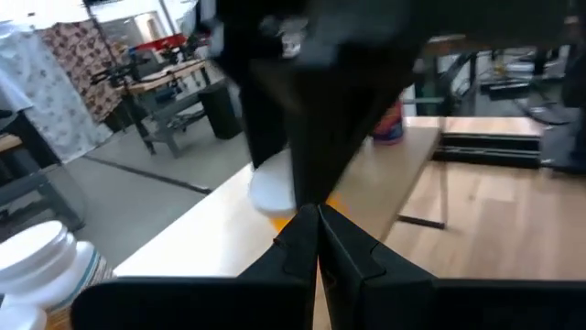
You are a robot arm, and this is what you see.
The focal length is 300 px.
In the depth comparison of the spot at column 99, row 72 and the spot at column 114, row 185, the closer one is the spot at column 114, row 185.
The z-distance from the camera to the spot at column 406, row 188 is 25 cm.
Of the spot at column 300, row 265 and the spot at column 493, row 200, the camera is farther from the spot at column 493, row 200.
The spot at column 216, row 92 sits 295 cm from the camera.
